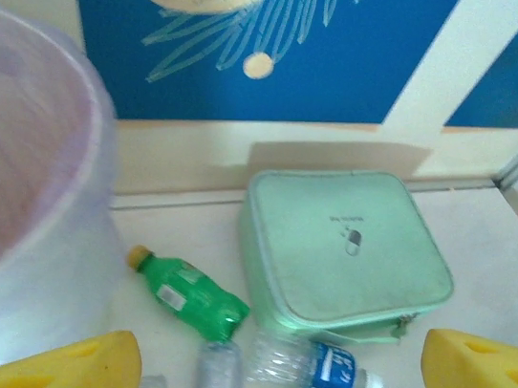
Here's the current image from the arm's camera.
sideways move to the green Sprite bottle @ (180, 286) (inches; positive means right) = -4.4
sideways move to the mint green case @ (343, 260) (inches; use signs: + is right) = 3.3
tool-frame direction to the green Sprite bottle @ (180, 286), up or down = down
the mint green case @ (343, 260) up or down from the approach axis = down
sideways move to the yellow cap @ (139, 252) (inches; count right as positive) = -6.7
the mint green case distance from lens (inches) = 18.7
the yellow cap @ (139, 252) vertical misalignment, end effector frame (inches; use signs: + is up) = -6.8
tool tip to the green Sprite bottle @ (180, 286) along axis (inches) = 11.0
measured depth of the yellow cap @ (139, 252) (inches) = 18.0
